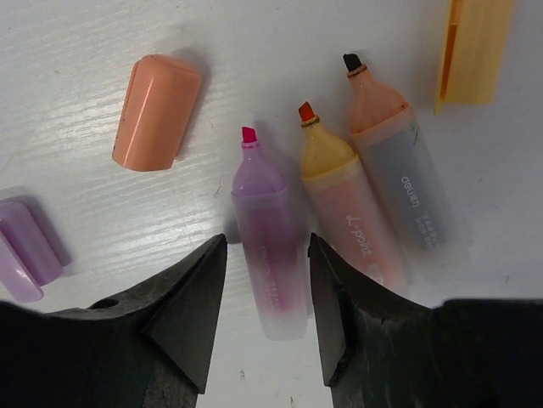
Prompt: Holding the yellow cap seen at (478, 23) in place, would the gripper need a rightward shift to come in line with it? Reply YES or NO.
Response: YES.

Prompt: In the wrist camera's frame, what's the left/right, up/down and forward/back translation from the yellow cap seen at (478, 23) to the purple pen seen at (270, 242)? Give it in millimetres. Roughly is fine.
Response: Left: 63 millimeters; down: 70 millimeters; forward: 38 millimeters.

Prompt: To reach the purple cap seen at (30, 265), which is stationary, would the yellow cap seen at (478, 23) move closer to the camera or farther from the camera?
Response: Farther.

